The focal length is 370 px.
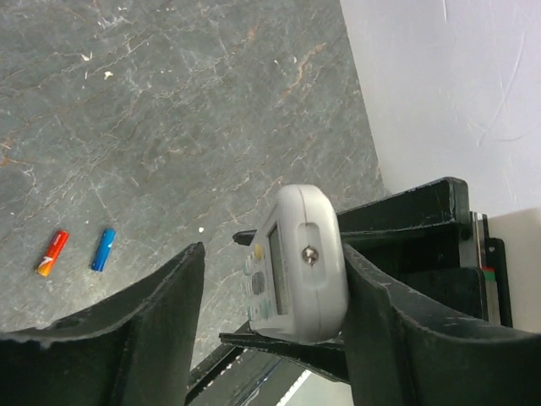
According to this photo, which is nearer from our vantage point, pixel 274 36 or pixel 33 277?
pixel 33 277

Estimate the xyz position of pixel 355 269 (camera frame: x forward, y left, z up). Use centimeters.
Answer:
(11.4, -2.7, -2.1)

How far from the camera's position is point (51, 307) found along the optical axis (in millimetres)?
340

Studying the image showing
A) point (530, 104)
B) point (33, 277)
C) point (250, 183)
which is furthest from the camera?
point (530, 104)

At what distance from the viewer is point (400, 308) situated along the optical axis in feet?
0.272

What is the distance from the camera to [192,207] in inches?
17.77

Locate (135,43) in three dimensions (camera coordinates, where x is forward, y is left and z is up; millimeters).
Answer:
(402, 149, 177)

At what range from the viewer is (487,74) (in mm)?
624

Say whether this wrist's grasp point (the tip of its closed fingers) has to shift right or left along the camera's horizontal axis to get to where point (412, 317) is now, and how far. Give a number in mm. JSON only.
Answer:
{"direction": "right", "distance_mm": 31}

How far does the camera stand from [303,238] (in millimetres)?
110

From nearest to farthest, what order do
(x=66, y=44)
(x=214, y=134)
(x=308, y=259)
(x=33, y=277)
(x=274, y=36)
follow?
(x=308, y=259), (x=33, y=277), (x=66, y=44), (x=214, y=134), (x=274, y=36)

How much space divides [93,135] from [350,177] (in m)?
0.473

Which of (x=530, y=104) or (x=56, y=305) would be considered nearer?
(x=56, y=305)

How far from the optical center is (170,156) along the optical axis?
431mm

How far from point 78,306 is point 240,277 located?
0.680 ft

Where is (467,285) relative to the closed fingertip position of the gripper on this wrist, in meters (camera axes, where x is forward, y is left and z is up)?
(0.003, -0.084, -0.015)

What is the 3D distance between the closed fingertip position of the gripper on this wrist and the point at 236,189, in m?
0.357

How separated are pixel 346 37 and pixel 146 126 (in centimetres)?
47.3

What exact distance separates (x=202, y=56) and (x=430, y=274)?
403mm

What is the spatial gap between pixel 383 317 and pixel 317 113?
0.582 m

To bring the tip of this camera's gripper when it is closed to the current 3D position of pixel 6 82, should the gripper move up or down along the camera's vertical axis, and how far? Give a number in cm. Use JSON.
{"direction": "up", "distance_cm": 12.6}

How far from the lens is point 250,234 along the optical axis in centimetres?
20.0

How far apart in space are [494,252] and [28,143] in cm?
36.9

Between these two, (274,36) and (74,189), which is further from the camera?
(274,36)

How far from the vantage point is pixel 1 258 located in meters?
0.313

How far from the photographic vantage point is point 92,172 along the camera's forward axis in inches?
14.51

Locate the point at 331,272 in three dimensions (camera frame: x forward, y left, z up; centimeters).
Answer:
(11.1, -1.9, -2.1)
